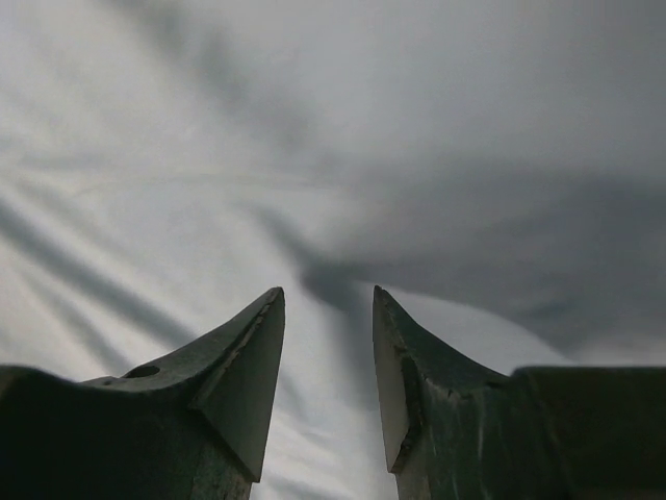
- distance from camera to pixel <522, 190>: 0.134 m
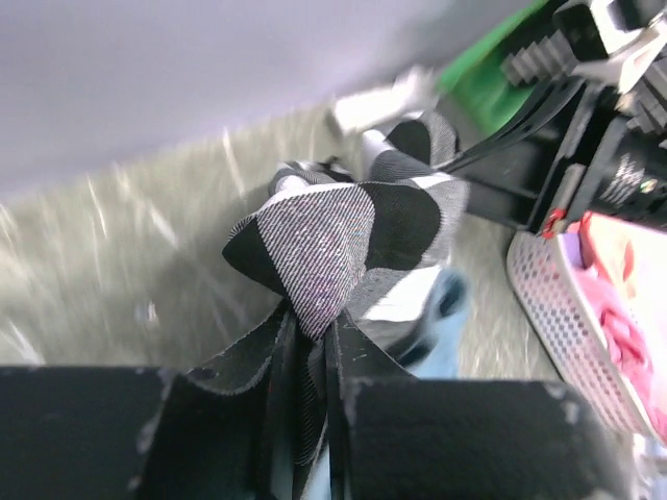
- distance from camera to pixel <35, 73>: 0.148 m
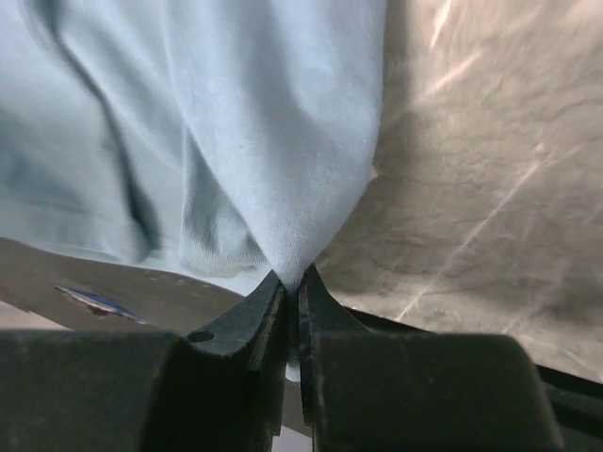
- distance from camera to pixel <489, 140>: 0.122 m
